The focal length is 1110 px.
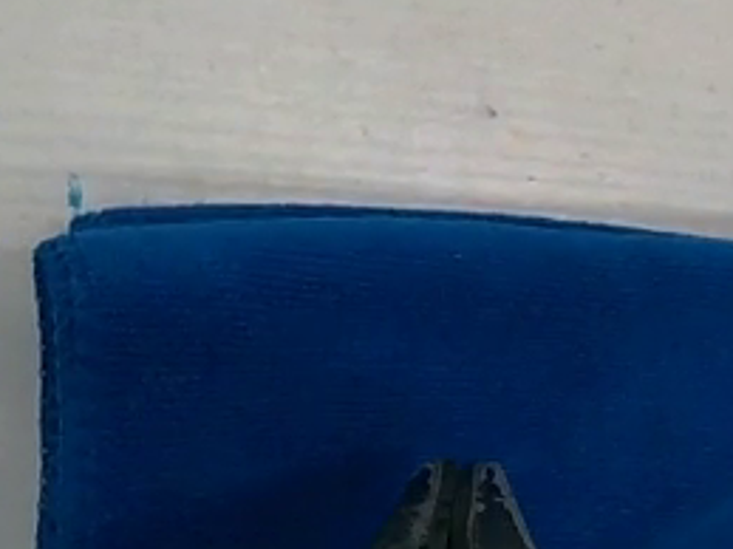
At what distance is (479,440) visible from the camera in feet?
0.557

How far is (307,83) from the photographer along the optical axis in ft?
0.603

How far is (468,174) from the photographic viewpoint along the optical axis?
7.51 inches

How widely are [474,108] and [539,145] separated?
0.014 m

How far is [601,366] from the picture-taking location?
0.570ft

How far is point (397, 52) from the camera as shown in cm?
18.8

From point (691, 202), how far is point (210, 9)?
92 millimetres

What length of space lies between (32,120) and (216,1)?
34 millimetres

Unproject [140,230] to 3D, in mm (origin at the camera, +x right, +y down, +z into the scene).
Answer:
(-30, -6, 156)

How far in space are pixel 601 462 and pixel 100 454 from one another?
0.251 ft

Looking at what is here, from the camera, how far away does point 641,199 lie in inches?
7.83

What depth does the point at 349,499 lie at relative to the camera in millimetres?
166

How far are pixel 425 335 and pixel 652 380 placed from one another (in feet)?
0.131

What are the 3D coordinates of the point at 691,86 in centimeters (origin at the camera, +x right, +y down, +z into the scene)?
(6.1, -3.5, 20.2)

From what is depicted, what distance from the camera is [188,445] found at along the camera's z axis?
0.520 ft

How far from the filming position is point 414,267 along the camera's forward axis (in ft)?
0.539

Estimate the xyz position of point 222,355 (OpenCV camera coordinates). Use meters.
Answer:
(-0.020, 0.011, 0.159)

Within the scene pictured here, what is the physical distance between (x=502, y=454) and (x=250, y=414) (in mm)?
40
